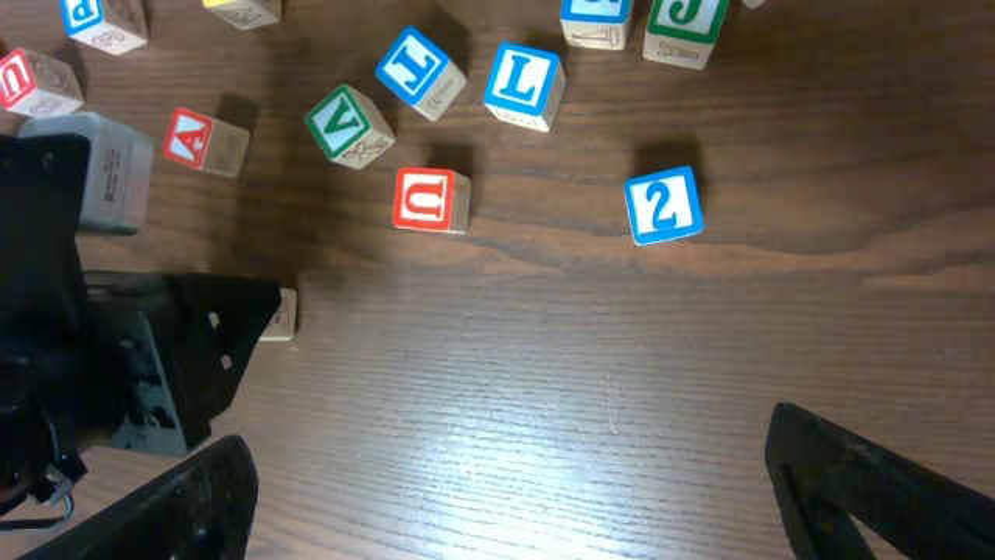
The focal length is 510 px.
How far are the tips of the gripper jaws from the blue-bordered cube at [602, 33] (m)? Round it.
0.21 metres.
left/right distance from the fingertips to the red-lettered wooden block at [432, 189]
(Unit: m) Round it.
Left: 0.03 metres.
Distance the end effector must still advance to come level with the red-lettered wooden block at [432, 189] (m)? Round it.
0.17 metres.
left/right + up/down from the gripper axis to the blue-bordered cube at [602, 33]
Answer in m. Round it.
Right: 0.05 metres, up: 0.08 metres.
